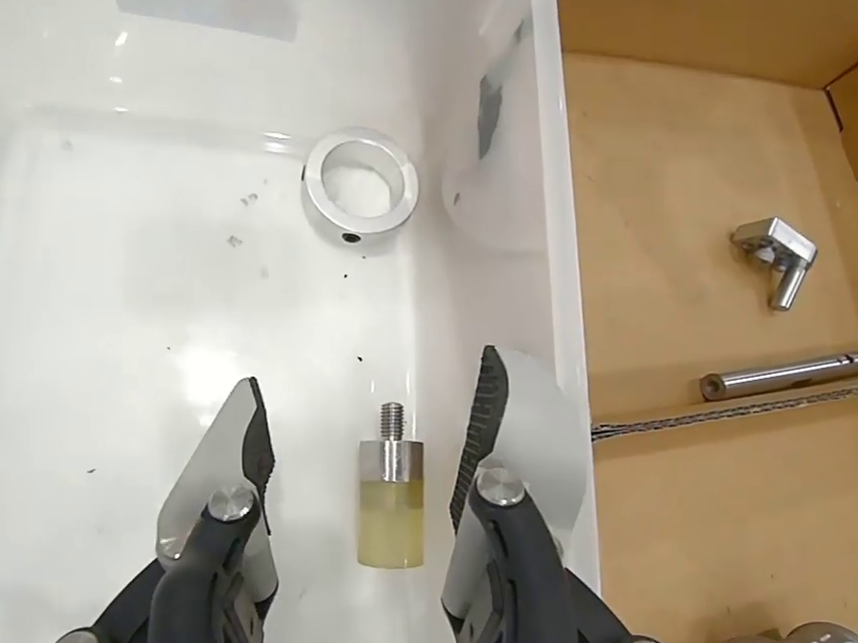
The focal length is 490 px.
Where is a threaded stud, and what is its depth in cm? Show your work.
Pixel: (391, 503)
Edge pixels: (390, 403), (390, 569)
Size in the image = 569 - 403 = 166 px
Actual size ≈ 6.0 cm
Depth = focal length * actual size / size in the image = 490 * 6.0 / 166 = 17.7 cm
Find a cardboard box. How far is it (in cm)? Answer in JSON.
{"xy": [773, 514], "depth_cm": 24.2}
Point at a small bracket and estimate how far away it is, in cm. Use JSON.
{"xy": [778, 254], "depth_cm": 25.2}
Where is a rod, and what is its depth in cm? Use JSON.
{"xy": [799, 371], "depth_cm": 24.6}
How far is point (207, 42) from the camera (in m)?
0.165
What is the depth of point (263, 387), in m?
0.185
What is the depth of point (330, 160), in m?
0.197
